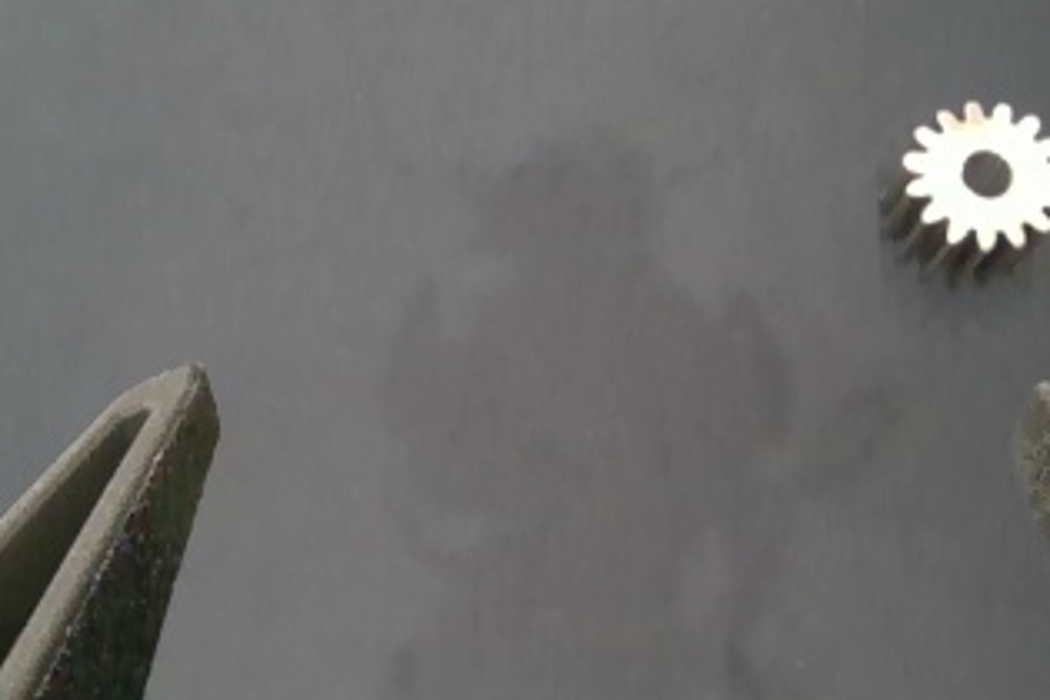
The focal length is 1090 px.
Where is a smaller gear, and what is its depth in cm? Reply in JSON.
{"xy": [975, 195], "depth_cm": 33.2}
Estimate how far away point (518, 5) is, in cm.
39.2
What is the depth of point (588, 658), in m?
0.336
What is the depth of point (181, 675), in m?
0.340
